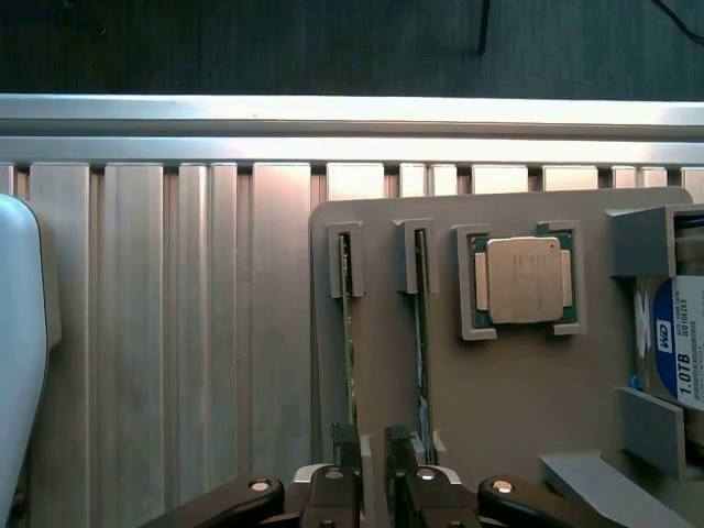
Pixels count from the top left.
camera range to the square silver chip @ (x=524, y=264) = 21.6 cm
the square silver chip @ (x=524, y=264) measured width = 3.8 cm
